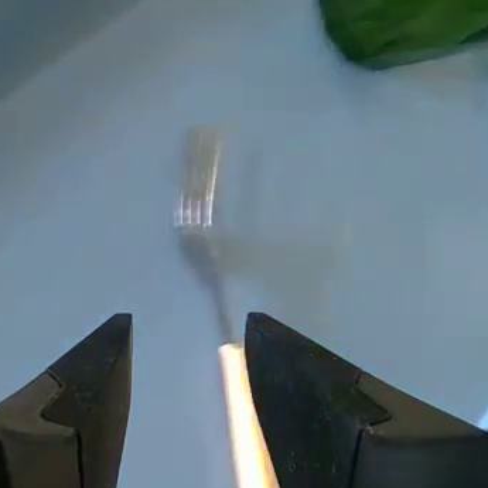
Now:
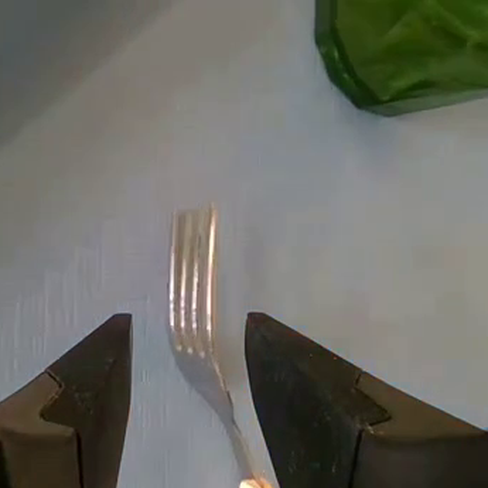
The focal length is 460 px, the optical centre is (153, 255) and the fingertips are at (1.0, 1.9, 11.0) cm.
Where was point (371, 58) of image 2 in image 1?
[360, 16]
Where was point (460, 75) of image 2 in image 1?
[424, 31]
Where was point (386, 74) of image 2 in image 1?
[371, 30]
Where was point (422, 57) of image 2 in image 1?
[398, 17]
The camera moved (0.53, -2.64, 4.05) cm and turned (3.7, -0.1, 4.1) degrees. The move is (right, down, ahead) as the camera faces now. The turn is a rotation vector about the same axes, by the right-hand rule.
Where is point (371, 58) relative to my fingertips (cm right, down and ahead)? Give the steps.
Match in image 1: (360, 16)
Lens distortion: small
Corrected for the turn = (360, 16) rotated by (-3.7, 0.1, -4.1) degrees = (338, 39)
Parallax in x = 338 - 371 = -33 px
Pixels from centre = 338 - 153 = 185 px
Depth = (focal length × move right - pixels from centre × move ahead) / parallax = (460 × 0.53 - 185 × 4.05) / (-33) = (243.8 - 749.25) / (-33) = -505.45 / (-33) = 15.3 cm
Right of the camera = (x - centre x) × depth / focal length = (371 - 153) × 15.3 / 460 = 7.3 cm
Down from the camera = (y - centre y) × depth / focal length = (58 - 255) × 15.3 / 460 = -6.6 cm
From the fingertips = (right, down, depth) - fingertips = (7.3, -6.6, 15.3) - (1.0, 1.9, 11.0) = (6.3, -8.5, 4.3) cm
If I closed now, would that point be between the fingertips? no
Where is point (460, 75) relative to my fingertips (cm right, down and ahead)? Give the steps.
Match in image 1: (424, 31)
Lens distortion: small
Corrected for the turn = (424, 31) rotated by (-3.7, 0.1, -4.1) degrees = (402, 48)
Parallax in x = 402 - 460 = -58 px
Pixels from centre = 402 - 153 = 249 px
Depth = (focal length × move right - pixels from centre × move ahead) / parallax = (460 × 0.53 - 249 × 4.05) / (-58) = (243.8 - 1008.45) / (-58) = -764.65 / (-58) = 13.2 cm
Right of the camera = (x - centre x) × depth / focal length = (460 - 153) × 13.2 / 460 = 8.8 cm
Down from the camera = (y - centre y) × depth / focal length = (75 - 255) × 13.2 / 460 = -5.2 cm
From the fingertips = (right, down, depth) - fingertips = (8.8, -5.2, 13.2) - (1.0, 1.9, 11.0) = (7.8, -7.1, 2.2) cm
If I closed now, would that point be between the fingertips? no
